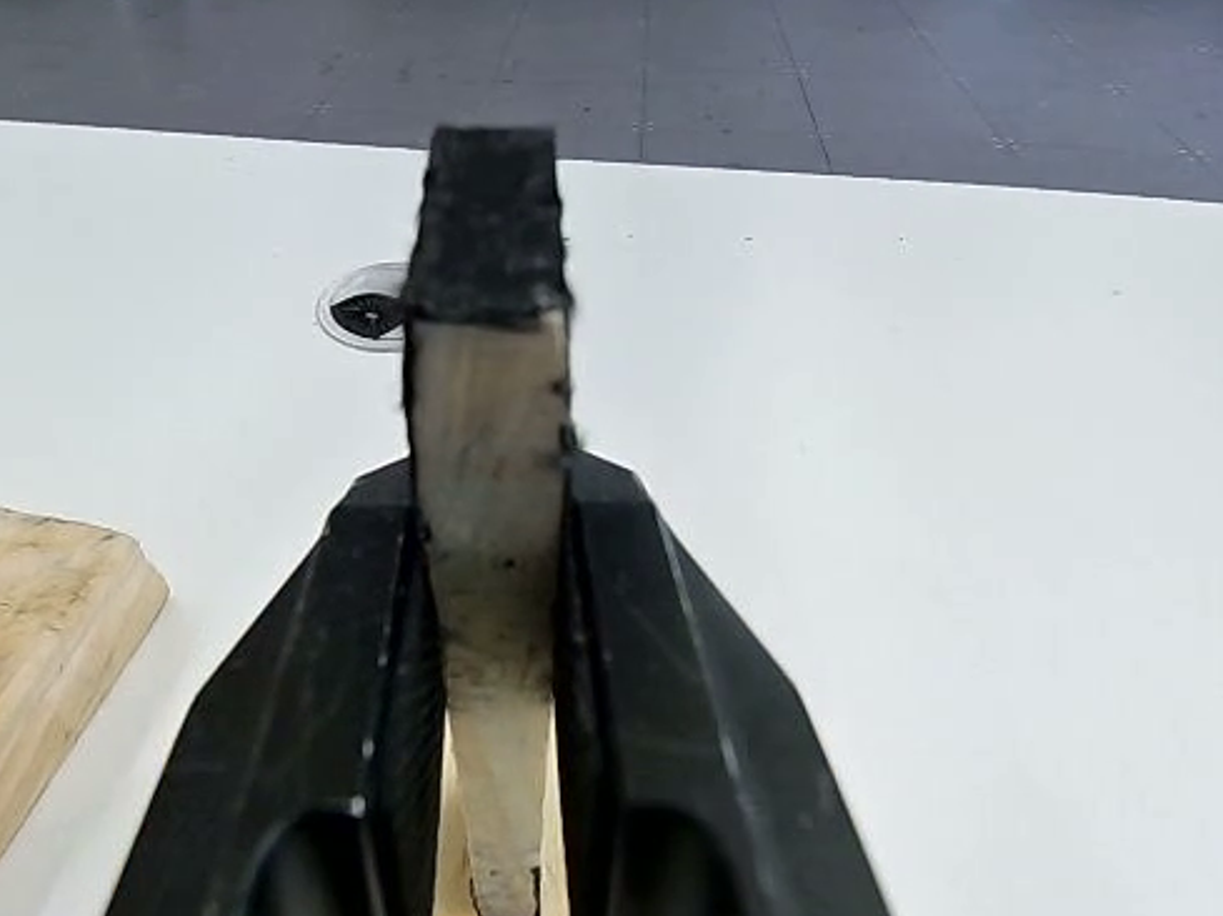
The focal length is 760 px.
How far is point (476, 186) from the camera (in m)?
0.074
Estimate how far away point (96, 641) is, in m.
0.168
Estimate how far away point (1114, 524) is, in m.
0.209
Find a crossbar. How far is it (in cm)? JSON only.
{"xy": [486, 431], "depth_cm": 6.4}
